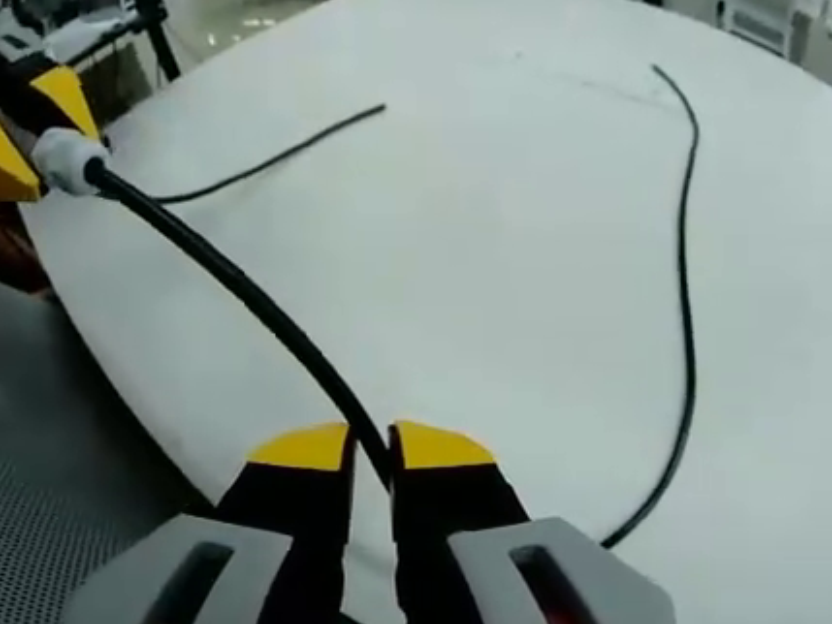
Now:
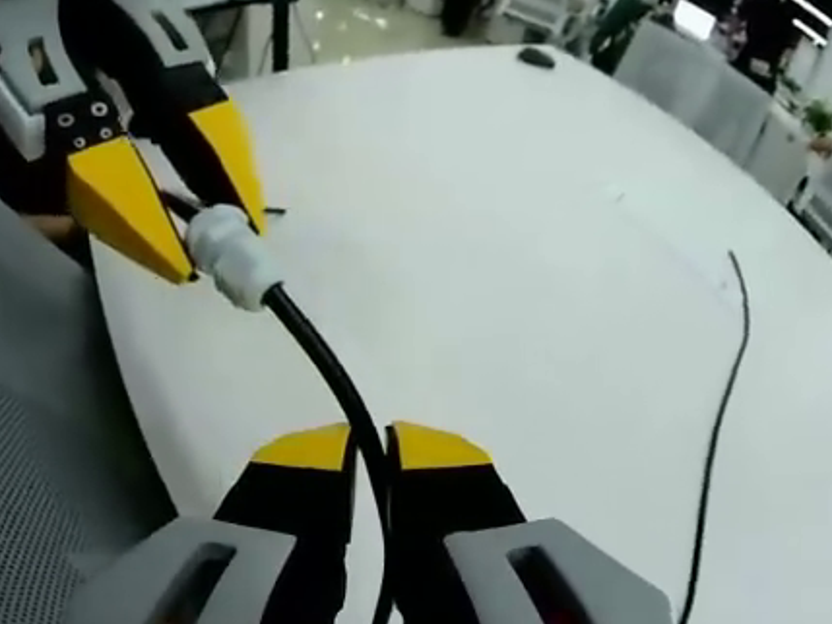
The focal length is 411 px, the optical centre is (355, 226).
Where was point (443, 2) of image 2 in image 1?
out of view
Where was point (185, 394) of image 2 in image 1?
[163, 369]
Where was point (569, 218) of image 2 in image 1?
[472, 91]
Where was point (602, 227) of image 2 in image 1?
[508, 87]
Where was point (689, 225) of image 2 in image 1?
[600, 58]
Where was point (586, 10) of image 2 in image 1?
out of view
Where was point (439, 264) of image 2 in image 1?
[356, 170]
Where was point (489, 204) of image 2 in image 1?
[390, 107]
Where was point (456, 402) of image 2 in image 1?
[412, 275]
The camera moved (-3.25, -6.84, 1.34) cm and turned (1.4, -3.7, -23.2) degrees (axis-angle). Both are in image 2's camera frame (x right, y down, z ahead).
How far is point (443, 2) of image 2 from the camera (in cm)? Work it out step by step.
Match in image 1: out of view, so can't triangulate
Estimated depth ≈ 372.7 cm
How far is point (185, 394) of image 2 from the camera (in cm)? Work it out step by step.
Match in image 1: (163, 369)
Lens distortion: too large to triangulate
Estimated depth ≈ 25.4 cm
